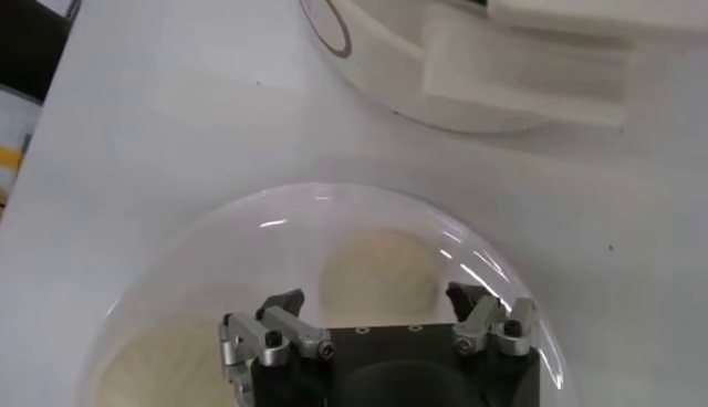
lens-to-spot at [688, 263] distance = 27.4 centimetres
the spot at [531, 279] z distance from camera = 26.8 centimetres
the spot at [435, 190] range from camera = 27.7 centimetres
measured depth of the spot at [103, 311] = 25.4 centimetres
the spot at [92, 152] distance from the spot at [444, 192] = 26.7 centimetres
